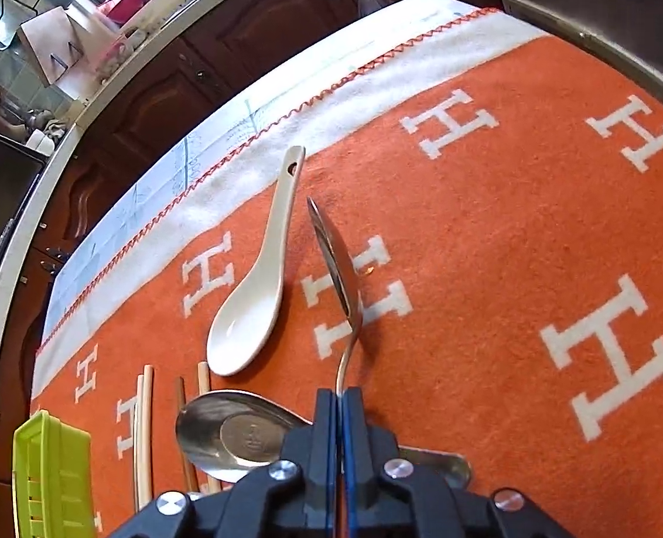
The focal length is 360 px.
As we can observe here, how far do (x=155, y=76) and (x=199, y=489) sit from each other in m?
0.864

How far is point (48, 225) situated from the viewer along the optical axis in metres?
0.535

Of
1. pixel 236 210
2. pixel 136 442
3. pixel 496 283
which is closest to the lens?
pixel 496 283

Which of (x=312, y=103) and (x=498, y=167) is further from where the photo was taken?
(x=312, y=103)

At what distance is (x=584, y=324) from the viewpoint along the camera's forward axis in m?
0.106

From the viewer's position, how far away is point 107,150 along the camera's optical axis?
78.5cm

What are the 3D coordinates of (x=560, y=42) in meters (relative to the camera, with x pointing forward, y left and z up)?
(0.175, -0.157, 0.165)

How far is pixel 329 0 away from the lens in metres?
0.655

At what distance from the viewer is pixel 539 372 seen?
0.352 ft

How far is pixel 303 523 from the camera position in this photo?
62 millimetres

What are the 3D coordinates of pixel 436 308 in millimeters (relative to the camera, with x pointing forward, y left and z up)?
(139, -42, -16)

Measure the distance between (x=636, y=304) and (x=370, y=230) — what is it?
125mm

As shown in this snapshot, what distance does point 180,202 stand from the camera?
29.2 centimetres

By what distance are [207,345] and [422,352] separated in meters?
0.123

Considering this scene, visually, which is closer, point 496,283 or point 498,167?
point 496,283

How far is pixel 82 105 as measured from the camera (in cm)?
79.9

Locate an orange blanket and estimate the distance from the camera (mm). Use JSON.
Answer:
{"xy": [541, 182], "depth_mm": 140}

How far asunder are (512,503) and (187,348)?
191mm
